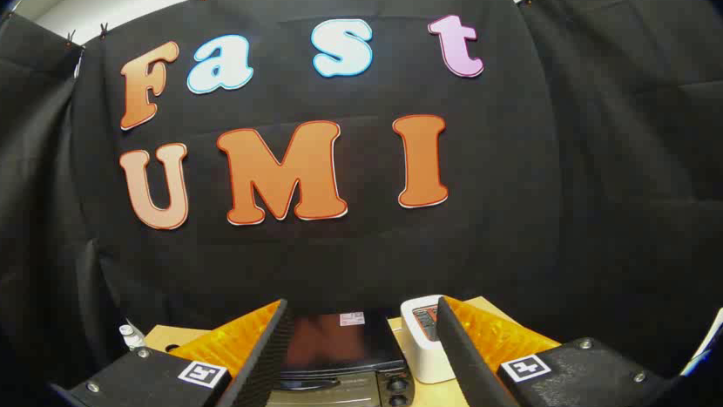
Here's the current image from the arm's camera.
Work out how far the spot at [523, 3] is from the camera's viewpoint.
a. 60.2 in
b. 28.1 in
b.

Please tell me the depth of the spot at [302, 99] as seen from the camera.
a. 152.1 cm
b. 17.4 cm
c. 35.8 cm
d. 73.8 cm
d.

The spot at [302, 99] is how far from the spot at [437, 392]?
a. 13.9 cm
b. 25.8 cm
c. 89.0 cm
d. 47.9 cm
c.

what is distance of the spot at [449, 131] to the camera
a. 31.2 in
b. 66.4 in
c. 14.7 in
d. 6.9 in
a.

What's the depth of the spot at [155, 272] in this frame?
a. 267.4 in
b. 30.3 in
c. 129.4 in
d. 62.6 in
b.

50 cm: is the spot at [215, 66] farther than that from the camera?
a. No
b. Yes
b.

